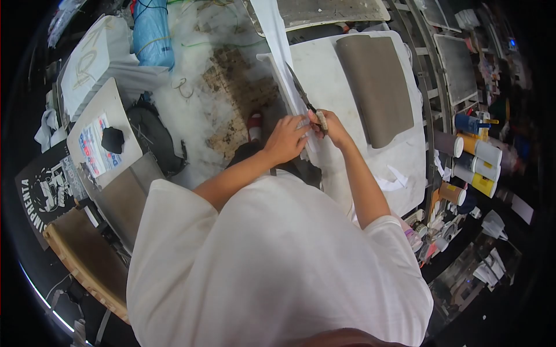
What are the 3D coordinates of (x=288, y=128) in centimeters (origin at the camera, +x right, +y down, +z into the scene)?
(2.4, -10.7, 45.1)

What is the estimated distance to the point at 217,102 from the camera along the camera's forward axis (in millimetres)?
1197

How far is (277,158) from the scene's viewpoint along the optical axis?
18.25 inches

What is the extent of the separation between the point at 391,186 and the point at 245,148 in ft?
2.626

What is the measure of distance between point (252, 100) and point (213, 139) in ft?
1.356

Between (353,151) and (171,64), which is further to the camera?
(171,64)

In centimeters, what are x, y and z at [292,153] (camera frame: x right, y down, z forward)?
(3.5, -4.2, 46.6)

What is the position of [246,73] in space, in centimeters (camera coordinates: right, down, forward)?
(-22.9, -68.9, 114.3)

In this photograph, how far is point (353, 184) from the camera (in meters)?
0.408

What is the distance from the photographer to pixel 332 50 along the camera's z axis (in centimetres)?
46.2

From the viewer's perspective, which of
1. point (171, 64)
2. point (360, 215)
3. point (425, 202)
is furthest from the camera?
point (171, 64)

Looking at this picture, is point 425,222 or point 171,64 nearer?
point 425,222

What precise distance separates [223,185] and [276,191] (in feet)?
0.393

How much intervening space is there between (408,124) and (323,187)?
0.440 meters

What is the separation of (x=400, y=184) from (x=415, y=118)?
293mm

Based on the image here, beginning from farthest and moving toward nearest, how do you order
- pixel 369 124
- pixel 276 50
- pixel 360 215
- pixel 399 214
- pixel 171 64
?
pixel 171 64 > pixel 399 214 > pixel 369 124 > pixel 276 50 > pixel 360 215

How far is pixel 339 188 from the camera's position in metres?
0.615

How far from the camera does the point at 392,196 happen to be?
0.677m

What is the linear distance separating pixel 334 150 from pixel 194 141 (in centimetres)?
108.0

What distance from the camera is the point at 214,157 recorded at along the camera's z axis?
4.344ft

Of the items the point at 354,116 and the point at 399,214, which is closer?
the point at 354,116

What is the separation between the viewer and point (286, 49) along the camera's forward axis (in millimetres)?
443

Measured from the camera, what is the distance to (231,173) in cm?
41.3
